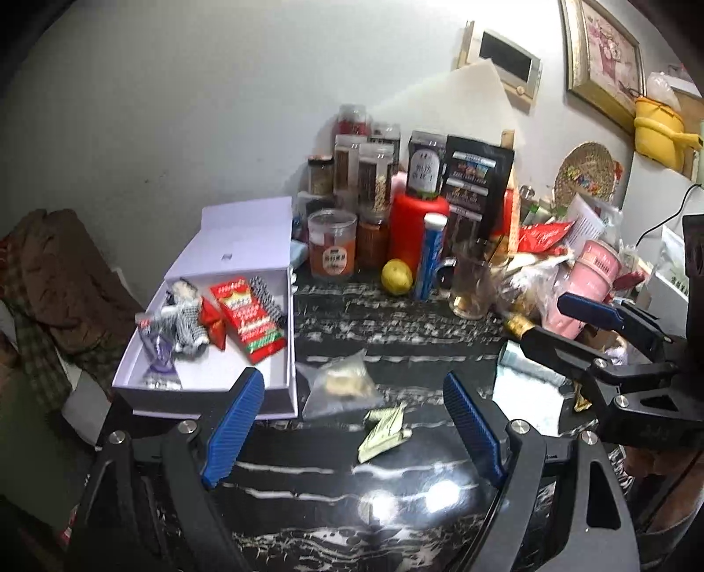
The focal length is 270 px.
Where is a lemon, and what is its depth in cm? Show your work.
Location: (397, 276)
Endpoints: (396, 258), (396, 296)
Apparent span = 296 - 258 = 38 px
Real span ≈ 6.3 cm
Distance from the camera = focal length * real span / apparent span = 270 * 6.3 / 38 = 44.8 cm
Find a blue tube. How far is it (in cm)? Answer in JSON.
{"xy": [430, 258], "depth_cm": 39.9}
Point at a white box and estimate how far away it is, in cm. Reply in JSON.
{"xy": [203, 401], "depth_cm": 23.8}
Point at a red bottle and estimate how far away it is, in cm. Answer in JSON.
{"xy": [417, 232], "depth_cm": 42.6}
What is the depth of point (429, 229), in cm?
37.6
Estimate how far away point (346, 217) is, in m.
0.463
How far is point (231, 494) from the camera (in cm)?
19.3
